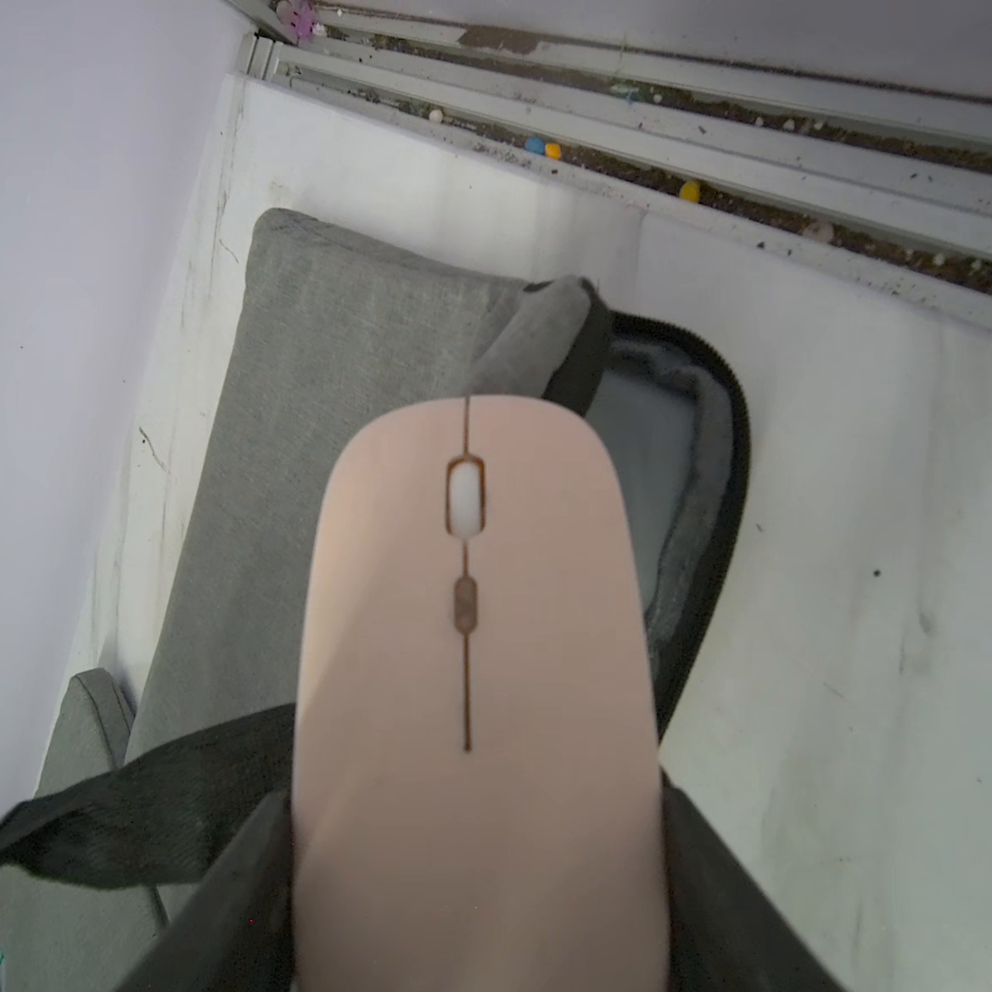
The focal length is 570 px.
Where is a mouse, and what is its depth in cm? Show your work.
Pixel: (506, 472)
Opposite edges: (296, 708), (653, 706)
Size in the image = √((653 − 296)² + (708 − 706)²) = 357 px
Physical size ≈ 5.4 cm
Distance from the camera = focal length × physical size ÷ size in the image = 570 × 5.4 ÷ 357 = 8.6 cm
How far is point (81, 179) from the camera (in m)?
0.47
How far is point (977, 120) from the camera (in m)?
0.16
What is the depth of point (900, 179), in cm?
17.7
